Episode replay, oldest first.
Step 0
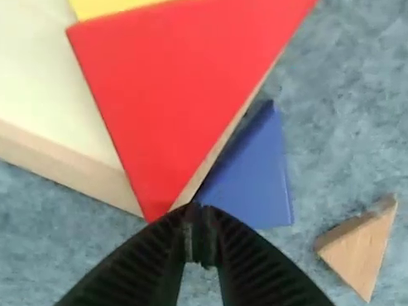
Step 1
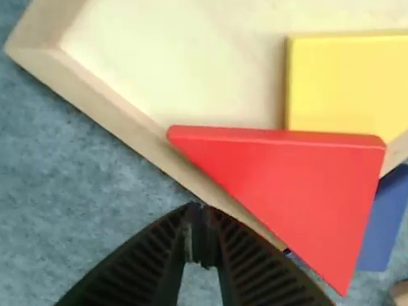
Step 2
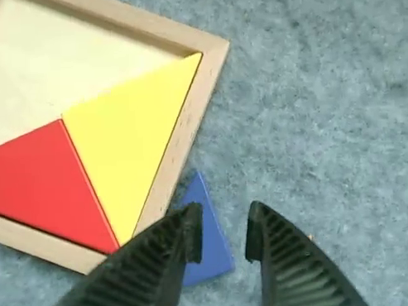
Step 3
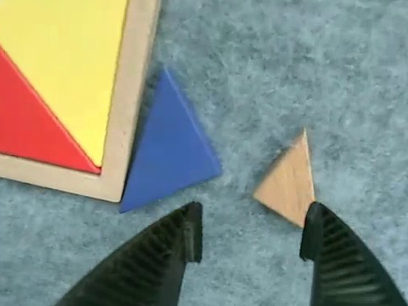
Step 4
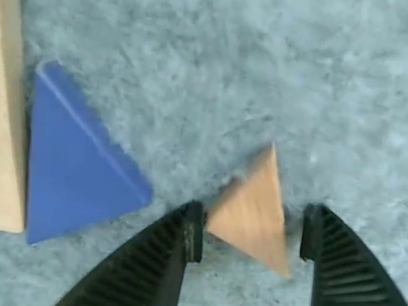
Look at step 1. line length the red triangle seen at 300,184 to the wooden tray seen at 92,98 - 2.9 inches
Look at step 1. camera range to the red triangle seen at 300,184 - 4.8 inches
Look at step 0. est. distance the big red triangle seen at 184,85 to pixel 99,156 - 1.8 inches
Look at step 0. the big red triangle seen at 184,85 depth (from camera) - 4.2 inches
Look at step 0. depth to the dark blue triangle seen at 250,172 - 5.0 inches
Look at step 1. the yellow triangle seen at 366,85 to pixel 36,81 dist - 4.2 inches
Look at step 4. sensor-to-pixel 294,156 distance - 4.2 inches
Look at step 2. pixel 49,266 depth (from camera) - 7.0 inches
